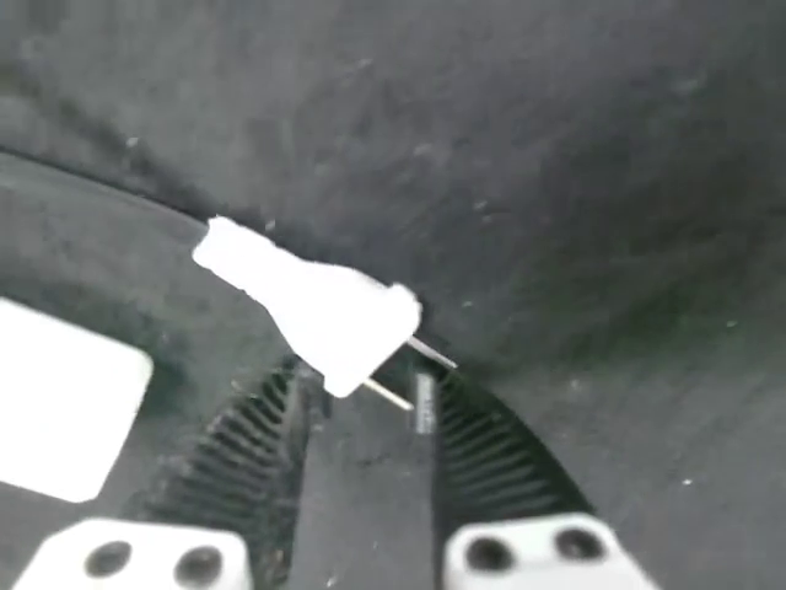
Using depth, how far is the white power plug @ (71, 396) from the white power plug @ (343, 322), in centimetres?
5.9 cm
